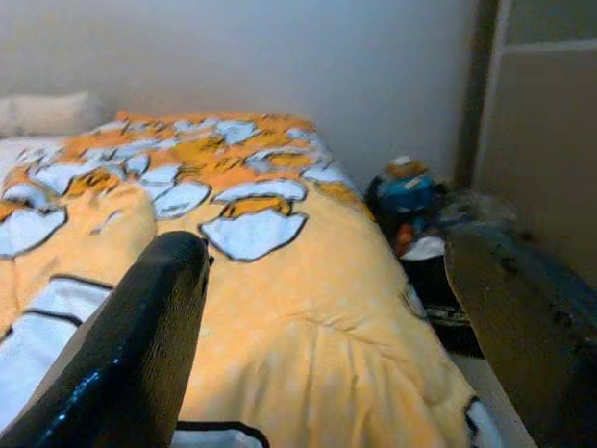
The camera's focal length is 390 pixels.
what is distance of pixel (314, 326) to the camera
32.2cm
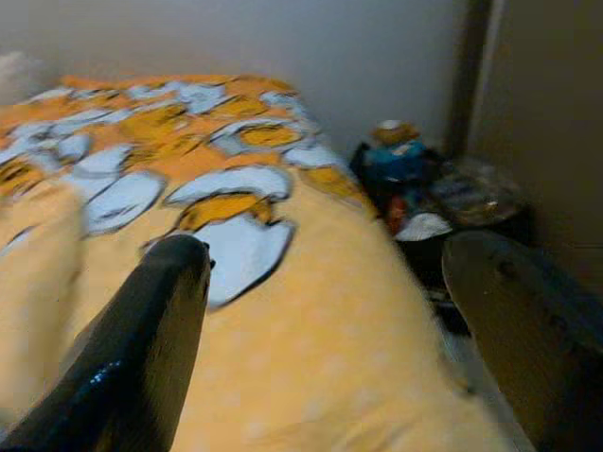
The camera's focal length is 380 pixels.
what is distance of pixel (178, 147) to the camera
59.9cm
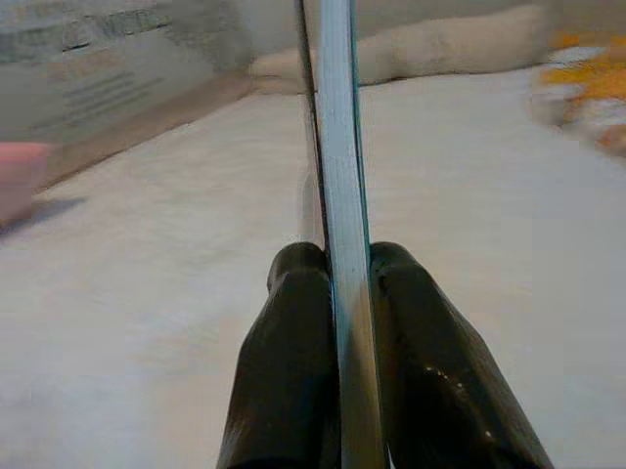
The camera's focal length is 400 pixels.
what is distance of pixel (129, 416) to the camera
24.9cm
